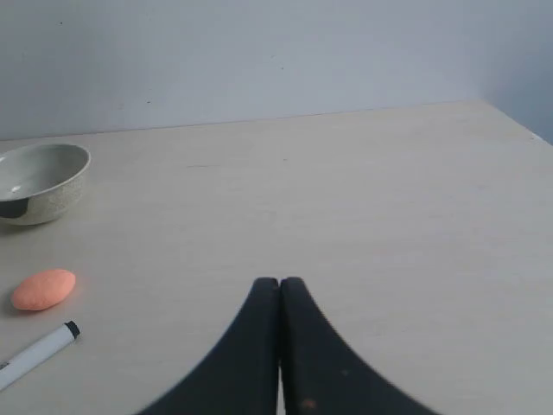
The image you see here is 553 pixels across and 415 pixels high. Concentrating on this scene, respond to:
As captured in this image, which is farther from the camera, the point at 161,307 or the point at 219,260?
the point at 219,260

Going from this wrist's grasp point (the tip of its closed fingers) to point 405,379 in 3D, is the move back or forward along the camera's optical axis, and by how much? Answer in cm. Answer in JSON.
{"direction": "forward", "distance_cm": 17.0}

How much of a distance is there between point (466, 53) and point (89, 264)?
59.6cm

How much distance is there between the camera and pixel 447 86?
2.242 ft

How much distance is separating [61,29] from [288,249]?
0.44 metres

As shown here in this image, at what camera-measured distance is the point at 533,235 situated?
41.0 cm

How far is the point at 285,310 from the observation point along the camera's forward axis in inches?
3.77

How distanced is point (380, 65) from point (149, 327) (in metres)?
0.50

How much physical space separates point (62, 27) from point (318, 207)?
424 mm

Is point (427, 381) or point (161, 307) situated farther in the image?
point (161, 307)

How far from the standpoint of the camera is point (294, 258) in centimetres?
39.8

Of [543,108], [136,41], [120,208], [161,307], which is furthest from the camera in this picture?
[543,108]

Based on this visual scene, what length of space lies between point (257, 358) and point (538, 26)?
0.74m

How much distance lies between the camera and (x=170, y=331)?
1.094 ft

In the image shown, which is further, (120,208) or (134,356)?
(120,208)

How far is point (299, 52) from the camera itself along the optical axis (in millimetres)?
625

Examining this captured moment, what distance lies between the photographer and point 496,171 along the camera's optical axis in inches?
20.19

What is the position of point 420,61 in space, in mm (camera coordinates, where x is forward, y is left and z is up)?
(653, -221, 195)

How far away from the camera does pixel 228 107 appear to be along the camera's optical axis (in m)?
0.66

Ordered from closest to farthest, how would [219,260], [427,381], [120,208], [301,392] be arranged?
[301,392] → [427,381] → [219,260] → [120,208]

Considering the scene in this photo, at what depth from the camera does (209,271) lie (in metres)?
0.39

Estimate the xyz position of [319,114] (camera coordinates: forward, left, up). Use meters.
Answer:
(0.686, -0.071, 0.122)

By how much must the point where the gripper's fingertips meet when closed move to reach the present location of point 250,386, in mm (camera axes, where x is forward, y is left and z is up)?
(-53, 6, 3)

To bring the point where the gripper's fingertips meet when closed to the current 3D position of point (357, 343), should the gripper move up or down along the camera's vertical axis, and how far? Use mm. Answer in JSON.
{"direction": "down", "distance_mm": 79}

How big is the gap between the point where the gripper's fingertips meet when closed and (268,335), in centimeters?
3.5

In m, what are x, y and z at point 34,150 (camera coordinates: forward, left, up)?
(0.511, 0.286, 0.048)

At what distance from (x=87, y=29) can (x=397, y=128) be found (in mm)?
454
